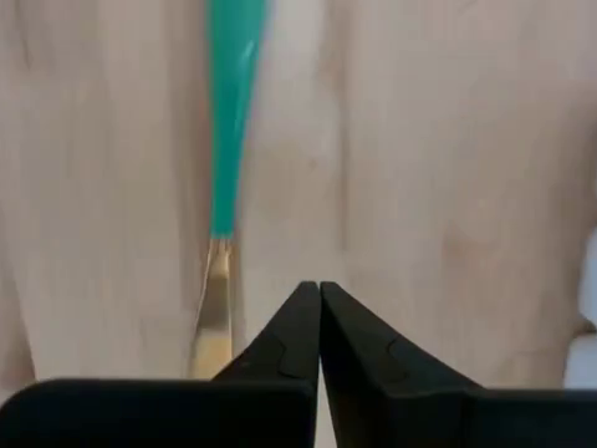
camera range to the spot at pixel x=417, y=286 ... 193 millimetres
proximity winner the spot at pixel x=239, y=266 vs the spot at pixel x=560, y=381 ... The spot at pixel x=239, y=266
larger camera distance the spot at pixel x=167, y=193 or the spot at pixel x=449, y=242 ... The spot at pixel x=449, y=242
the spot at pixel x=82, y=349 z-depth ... 170 millimetres
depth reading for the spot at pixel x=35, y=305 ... 162 millimetres
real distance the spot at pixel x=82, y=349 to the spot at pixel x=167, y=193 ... 79 millimetres
